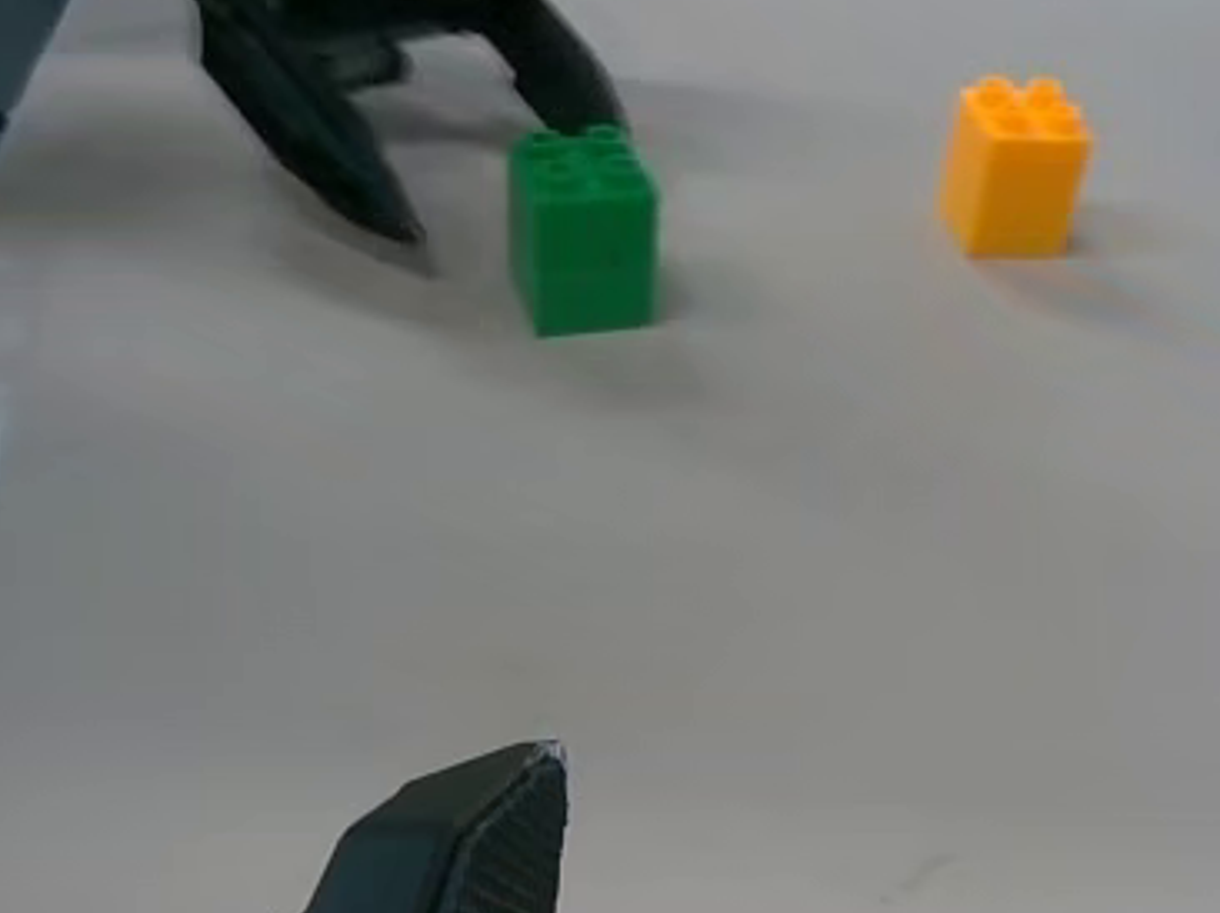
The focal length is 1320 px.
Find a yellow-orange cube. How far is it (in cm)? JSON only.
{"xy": [1018, 148], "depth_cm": 36.9}
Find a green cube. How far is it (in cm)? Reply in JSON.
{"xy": [581, 188], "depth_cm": 31.5}
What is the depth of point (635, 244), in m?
0.324
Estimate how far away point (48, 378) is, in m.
0.294
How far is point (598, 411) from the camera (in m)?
0.307
